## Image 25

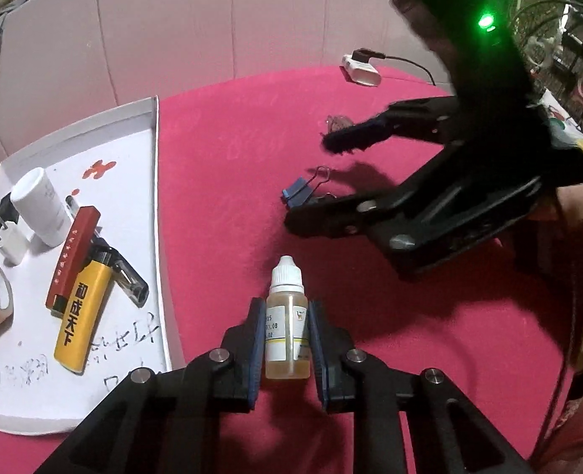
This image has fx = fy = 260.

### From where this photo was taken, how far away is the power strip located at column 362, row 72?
About 38.1cm.

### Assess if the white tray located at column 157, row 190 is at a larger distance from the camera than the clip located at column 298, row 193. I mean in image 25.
No.

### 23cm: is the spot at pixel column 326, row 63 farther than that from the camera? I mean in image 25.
Yes.

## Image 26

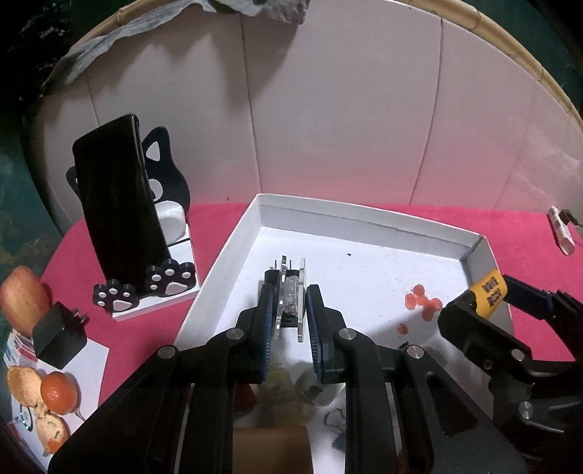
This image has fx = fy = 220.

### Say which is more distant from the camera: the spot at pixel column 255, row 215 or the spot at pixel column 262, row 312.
The spot at pixel column 255, row 215 is further.

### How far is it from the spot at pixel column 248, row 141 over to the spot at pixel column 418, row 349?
My estimate is 22.6cm.

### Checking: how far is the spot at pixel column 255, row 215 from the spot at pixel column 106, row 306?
The distance is about 17.3cm.

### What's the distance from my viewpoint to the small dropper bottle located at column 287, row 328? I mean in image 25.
The depth is 10.6cm.

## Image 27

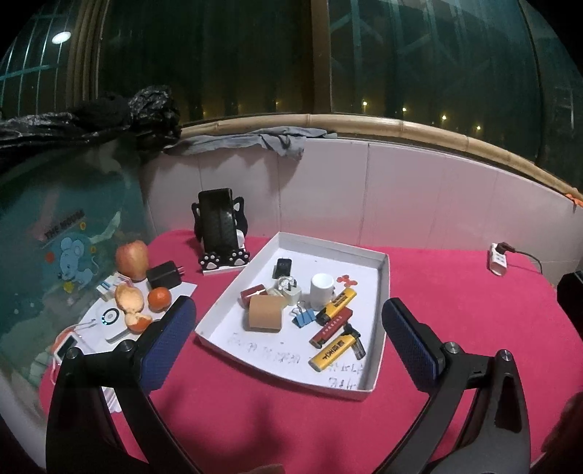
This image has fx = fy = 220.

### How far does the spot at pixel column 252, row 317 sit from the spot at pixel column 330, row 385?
Straight line: 14.7cm.

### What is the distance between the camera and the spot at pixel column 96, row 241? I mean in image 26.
I'd estimate 14.9cm.

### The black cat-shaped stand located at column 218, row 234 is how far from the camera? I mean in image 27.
It's 45.6cm away.

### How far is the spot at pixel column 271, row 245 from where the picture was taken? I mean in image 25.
I'd say 16.9cm.

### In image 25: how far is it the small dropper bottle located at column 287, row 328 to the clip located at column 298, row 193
It comes to 11.0cm.

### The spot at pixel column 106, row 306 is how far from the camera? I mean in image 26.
It's 14.5cm away.

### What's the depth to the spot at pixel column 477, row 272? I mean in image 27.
The spot at pixel column 477, row 272 sits about 41.6cm away.

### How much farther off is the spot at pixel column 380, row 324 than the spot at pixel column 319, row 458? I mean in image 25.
The spot at pixel column 380, row 324 is farther by 4.8cm.

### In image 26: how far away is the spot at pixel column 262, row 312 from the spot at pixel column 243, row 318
About 0.9cm.

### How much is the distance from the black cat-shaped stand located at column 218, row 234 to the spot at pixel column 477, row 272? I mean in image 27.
I get 63.3cm.

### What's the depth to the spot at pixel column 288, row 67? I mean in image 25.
It's about 41.4cm away.

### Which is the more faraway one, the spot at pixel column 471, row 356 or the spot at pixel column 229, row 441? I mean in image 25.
My answer is the spot at pixel column 471, row 356.

